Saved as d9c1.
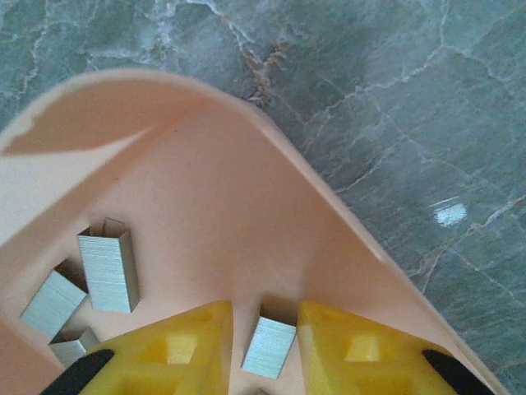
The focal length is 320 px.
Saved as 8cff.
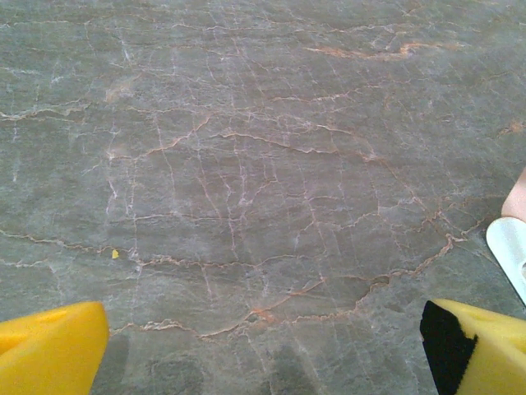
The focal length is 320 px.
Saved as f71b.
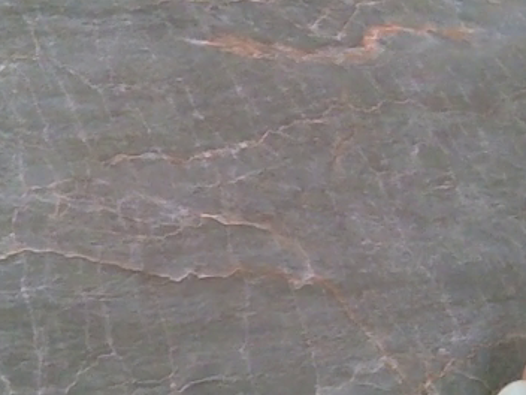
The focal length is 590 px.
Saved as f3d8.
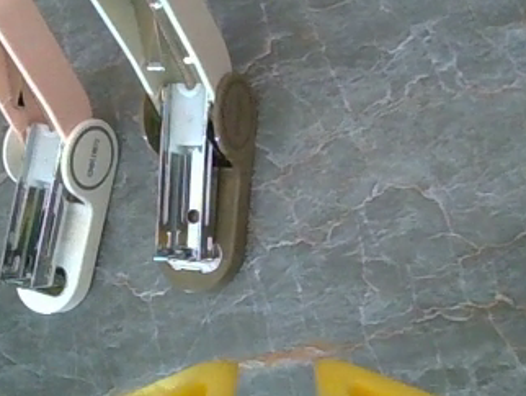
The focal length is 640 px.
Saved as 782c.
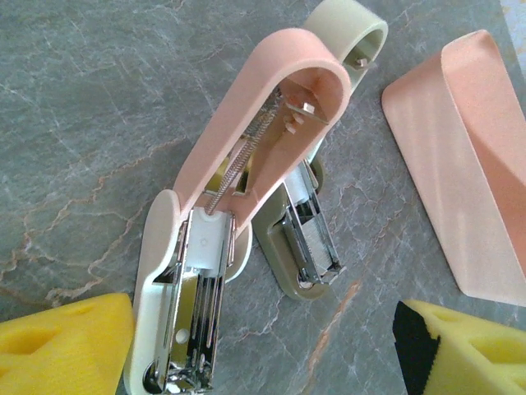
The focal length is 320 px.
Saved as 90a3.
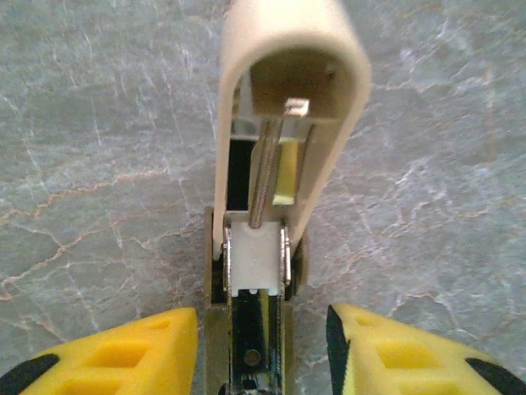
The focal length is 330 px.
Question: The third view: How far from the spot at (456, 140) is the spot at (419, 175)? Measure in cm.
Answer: 3.8 cm.

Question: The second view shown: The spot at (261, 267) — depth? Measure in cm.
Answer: 15.1 cm.

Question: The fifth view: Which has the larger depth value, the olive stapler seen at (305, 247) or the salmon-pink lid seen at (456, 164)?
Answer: The salmon-pink lid.

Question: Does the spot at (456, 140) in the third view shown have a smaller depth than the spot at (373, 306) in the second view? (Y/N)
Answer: N.

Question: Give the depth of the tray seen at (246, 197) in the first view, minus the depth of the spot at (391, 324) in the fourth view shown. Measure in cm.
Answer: -9.4 cm.

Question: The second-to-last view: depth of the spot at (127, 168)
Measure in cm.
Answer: 10.9 cm.

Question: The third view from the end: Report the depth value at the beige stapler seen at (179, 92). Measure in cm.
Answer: 18.8 cm.

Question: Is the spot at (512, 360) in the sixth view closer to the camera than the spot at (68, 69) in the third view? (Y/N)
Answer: Y.

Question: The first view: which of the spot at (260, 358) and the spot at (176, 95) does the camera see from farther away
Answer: The spot at (260, 358).

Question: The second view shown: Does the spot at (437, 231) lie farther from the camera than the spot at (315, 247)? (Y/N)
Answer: Y.

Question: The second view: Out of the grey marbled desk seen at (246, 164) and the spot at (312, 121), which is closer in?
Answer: The grey marbled desk seen at (246, 164).

